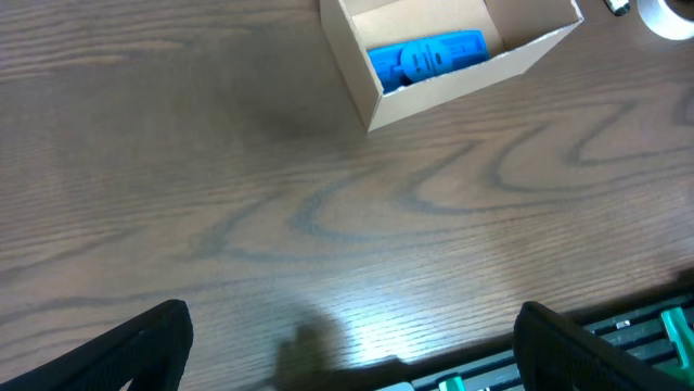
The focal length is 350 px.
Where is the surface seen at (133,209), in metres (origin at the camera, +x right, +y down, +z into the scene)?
(-0.216, 0.013, 0.349)

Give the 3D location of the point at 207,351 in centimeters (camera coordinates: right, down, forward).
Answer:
(-13.7, 14.9, 33.7)

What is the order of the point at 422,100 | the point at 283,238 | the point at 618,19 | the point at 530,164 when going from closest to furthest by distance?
the point at 422,100, the point at 283,238, the point at 530,164, the point at 618,19

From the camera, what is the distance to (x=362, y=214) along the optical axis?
362mm

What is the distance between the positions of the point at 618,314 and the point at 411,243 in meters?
0.229

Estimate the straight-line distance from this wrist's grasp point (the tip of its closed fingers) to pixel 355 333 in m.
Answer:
0.271

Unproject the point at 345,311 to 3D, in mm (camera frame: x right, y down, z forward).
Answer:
(-5, 114, 349)

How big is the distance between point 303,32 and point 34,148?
299mm

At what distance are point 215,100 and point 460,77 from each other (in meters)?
0.245

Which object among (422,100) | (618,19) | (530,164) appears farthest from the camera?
(618,19)

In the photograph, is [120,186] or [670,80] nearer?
[120,186]

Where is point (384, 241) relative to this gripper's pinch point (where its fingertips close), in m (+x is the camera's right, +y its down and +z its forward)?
(0.036, 0.012, 0.265)

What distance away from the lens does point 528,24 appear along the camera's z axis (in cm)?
35.1

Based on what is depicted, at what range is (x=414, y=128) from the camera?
37.7cm

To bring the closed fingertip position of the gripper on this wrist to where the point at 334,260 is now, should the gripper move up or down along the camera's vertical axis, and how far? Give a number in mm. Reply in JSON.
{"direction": "down", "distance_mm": 30}

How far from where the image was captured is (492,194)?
37.2 centimetres

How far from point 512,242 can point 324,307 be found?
205mm

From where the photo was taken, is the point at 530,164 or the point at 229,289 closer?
the point at 229,289

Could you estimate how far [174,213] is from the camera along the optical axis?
351 mm

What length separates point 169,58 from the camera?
37.0 cm

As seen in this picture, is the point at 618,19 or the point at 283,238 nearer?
the point at 283,238

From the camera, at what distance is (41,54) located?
0.363 m

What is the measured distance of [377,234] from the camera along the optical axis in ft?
1.183

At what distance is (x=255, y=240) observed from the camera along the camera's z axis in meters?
0.352

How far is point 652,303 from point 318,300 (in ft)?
1.111

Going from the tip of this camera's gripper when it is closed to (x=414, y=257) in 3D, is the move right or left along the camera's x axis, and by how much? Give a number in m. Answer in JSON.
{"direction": "right", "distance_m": 0.067}

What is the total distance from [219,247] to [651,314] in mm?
440
